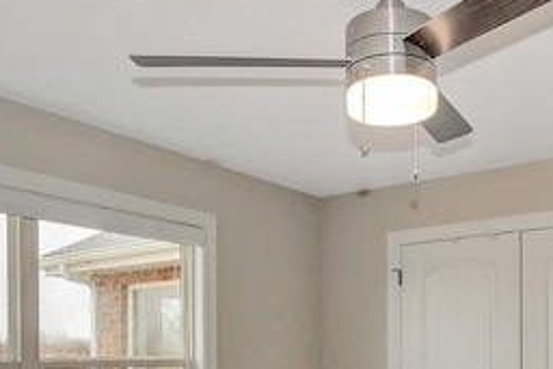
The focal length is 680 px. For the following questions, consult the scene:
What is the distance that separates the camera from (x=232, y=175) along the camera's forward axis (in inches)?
164

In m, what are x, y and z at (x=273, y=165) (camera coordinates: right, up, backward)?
(0.00, 0.10, -4.03)

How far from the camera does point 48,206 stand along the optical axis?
324cm

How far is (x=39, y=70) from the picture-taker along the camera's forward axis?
2.85 m

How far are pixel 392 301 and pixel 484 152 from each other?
1.17m

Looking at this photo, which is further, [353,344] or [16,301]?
[353,344]

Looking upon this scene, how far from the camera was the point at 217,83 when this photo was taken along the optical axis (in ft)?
9.37

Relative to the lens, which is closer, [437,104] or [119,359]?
[437,104]

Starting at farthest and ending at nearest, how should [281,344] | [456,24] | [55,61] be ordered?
[281,344], [55,61], [456,24]

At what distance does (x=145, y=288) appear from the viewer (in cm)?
372

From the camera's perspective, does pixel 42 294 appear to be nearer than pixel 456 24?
No

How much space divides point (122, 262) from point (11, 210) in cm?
67

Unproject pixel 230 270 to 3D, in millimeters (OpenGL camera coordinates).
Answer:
(-263, -523, -4052)

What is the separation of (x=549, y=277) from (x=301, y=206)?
1.73 metres

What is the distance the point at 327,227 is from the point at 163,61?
9.99ft

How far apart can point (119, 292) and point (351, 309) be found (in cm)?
159

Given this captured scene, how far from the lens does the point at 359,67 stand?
1.68 m

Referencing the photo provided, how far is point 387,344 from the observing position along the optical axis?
4.21 metres

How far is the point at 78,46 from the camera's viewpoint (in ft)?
8.62

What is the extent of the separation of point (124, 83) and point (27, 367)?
1305mm

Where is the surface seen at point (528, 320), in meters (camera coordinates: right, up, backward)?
(1.41, -0.76, -3.61)

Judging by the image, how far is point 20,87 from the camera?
3.03 meters

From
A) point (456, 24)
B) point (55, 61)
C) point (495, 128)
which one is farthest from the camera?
point (495, 128)
